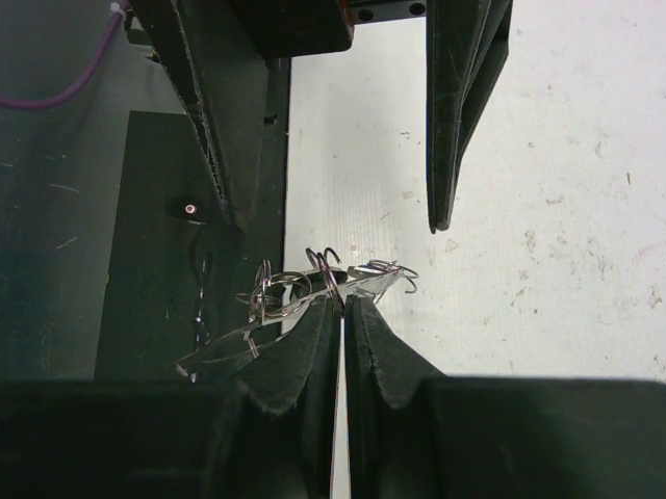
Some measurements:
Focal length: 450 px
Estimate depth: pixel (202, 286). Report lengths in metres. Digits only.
0.358
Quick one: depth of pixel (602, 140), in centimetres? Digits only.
45.4
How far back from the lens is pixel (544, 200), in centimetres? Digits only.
42.5
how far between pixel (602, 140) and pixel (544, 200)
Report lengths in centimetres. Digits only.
10.4
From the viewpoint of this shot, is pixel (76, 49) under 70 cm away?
yes
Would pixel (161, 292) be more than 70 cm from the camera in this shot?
no
